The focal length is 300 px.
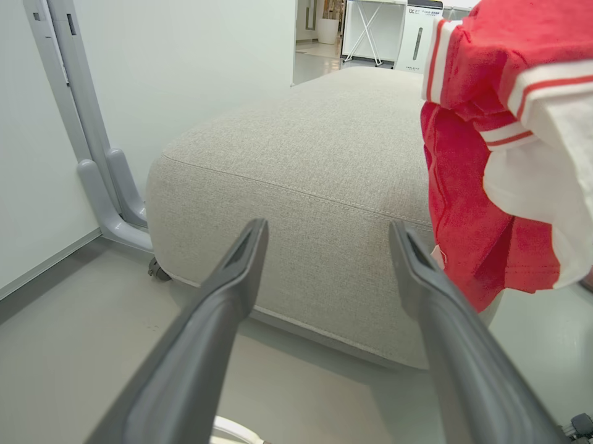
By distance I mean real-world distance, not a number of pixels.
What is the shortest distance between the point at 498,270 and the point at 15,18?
73.0 centimetres

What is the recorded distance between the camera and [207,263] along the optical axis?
1.574 ft

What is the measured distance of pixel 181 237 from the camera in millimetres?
478

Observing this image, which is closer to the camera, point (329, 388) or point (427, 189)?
point (427, 189)

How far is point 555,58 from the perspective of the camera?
12.5cm

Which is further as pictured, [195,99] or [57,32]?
[195,99]

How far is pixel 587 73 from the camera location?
0.407ft

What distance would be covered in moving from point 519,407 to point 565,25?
0.594 feet

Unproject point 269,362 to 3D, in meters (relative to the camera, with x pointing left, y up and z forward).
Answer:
(0.046, -0.245, 0.536)

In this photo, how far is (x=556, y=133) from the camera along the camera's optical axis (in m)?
0.128

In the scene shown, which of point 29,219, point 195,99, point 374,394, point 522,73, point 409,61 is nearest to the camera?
point 522,73

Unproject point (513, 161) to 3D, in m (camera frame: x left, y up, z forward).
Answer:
(-0.122, 0.034, 0.160)

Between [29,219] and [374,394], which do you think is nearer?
[374,394]

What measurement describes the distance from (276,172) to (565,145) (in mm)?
318

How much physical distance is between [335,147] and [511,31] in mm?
296

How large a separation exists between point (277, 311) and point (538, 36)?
17.21 inches

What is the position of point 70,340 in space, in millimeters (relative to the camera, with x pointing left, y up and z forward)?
(405, -214, 560)

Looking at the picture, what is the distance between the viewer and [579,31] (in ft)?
0.422

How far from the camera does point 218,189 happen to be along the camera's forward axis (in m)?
0.421

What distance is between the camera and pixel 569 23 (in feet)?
0.431

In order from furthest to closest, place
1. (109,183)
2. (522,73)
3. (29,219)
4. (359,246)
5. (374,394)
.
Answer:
(109,183)
(29,219)
(374,394)
(359,246)
(522,73)

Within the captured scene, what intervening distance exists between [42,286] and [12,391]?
236mm

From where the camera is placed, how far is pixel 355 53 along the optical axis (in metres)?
3.296
